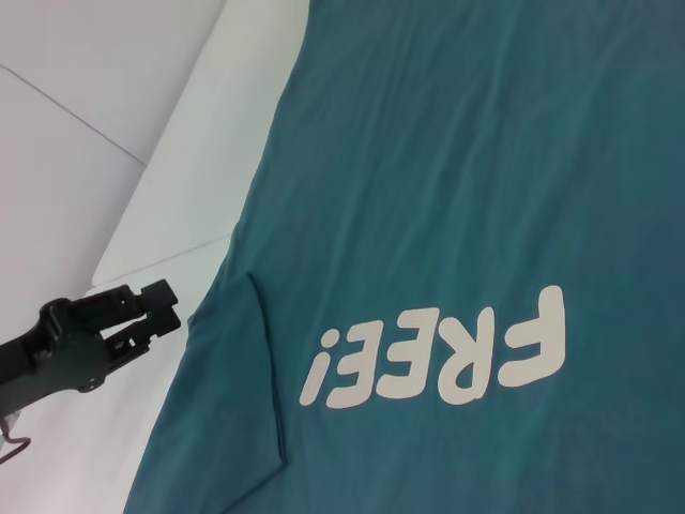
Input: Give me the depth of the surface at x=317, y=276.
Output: approximately 46.1 centimeters
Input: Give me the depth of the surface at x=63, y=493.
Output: approximately 58.0 centimeters
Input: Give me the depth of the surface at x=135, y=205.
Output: approximately 87.6 centimeters
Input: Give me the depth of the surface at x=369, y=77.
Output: approximately 56.3 centimeters
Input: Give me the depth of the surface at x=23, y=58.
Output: approximately 84.5 centimeters
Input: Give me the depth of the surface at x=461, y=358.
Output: approximately 32.7 centimeters
